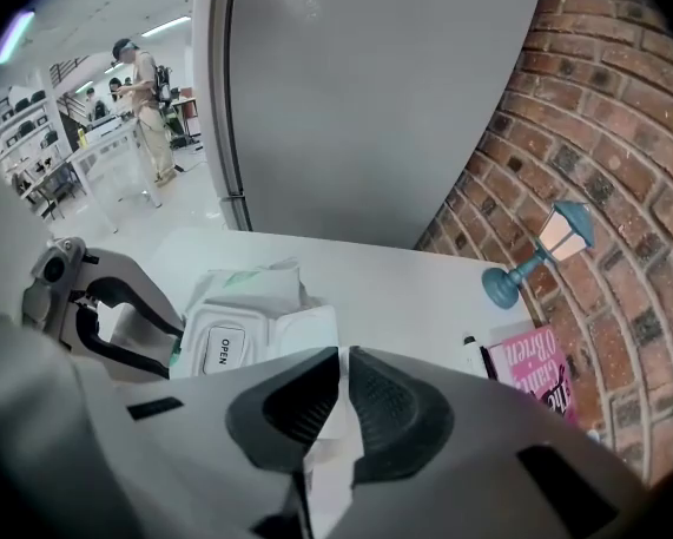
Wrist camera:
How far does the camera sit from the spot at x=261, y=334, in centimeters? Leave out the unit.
12.7
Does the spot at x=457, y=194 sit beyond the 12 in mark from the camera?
yes
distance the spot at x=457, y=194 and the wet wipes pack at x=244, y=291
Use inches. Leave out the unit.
21.6
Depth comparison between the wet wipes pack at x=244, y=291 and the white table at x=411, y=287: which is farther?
white table
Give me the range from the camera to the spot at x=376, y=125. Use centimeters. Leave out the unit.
25.7
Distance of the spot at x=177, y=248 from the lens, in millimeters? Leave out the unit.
198
